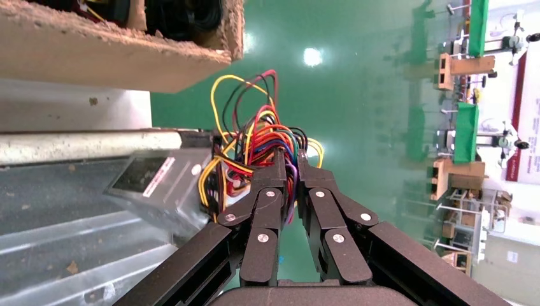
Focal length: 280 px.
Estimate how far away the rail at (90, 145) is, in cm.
32.3
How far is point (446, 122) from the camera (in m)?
5.312
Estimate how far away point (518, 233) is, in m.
5.186
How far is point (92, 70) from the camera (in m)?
0.269
